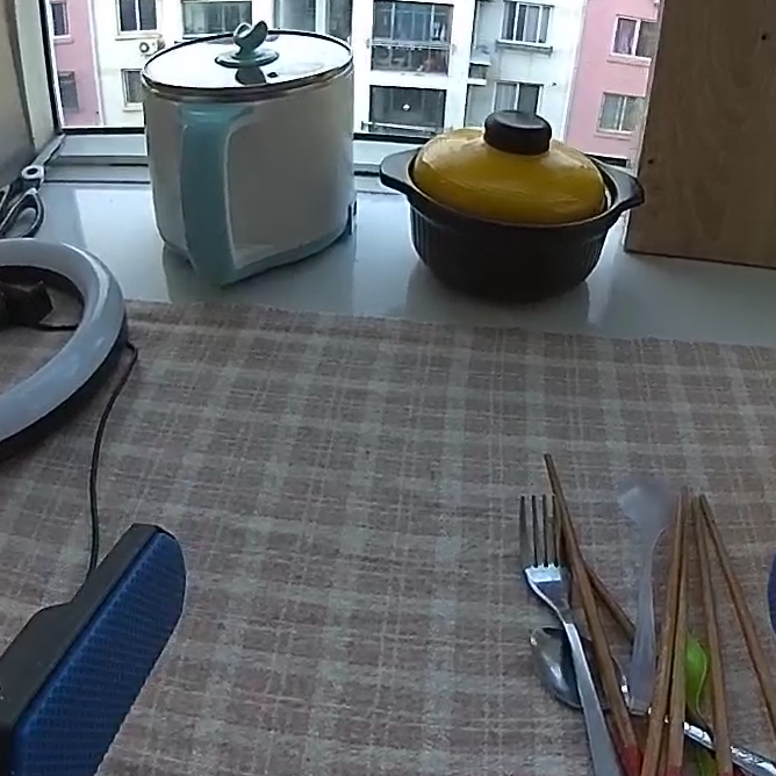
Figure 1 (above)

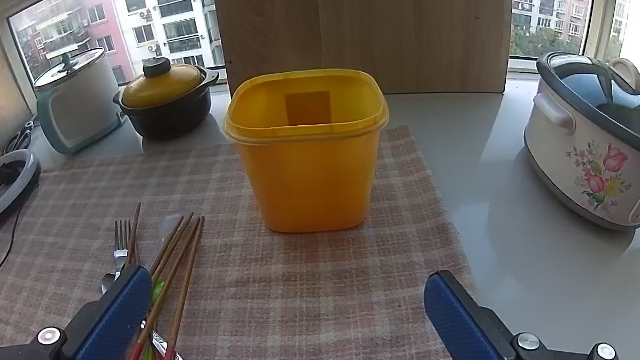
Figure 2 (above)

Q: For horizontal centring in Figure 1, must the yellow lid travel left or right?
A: Left
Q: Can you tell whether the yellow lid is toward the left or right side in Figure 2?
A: Left
